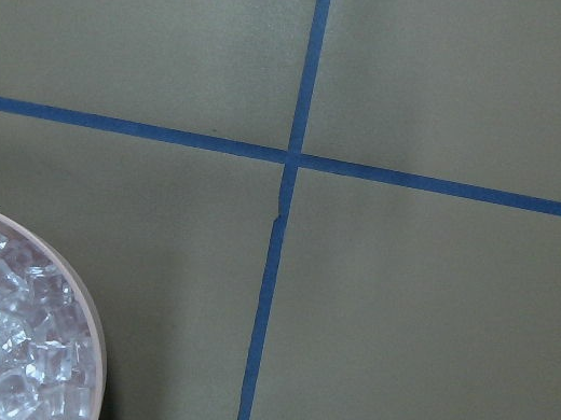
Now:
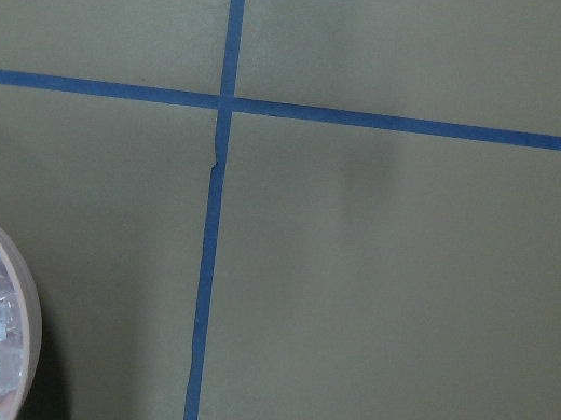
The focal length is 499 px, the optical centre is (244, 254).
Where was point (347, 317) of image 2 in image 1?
[395, 374]
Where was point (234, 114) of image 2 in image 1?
[300, 170]
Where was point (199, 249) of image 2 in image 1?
[255, 297]
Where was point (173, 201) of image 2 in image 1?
[233, 250]
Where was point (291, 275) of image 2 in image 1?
[343, 329]
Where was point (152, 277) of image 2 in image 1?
[208, 321]
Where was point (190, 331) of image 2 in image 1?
[240, 376]
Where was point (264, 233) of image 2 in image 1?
[320, 286]
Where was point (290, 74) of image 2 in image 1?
[357, 135]
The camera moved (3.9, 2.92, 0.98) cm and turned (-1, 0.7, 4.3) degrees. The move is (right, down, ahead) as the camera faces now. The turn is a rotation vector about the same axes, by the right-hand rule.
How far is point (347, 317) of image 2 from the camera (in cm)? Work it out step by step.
In image 1: (395, 374)
Lens distortion: small
Without the rotation = (395, 374) rotated by (1, -0.7, -4.3) degrees = (396, 353)
Parallax in x = 396 - 347 = 49 px
Pixels from centre = 396 - 244 = 152 px
Depth = (focal length · move right - pixels from centre · move ahead) / parallax = (499 · 3.9 - 152 · 0.98) / 49 = (1946.1 - 148.96) / 49 = 1797.14 / 49 = 36.7 cm
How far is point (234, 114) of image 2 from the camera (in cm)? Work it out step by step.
In image 1: (300, 170)
Lens distortion: small
Without the rotation = (300, 170) rotated by (1, -0.7, -4.3) degrees = (287, 157)
Parallax in x = 287 - 234 = 53 px
Pixels from centre = 287 - 244 = 43 px
Depth = (focal length · move right - pixels from centre · move ahead) / parallax = (499 · 3.9 - 43 · 0.98) / 53 = (1946.1 - 42.14) / 53 = 1903.96 / 53 = 35.9 cm
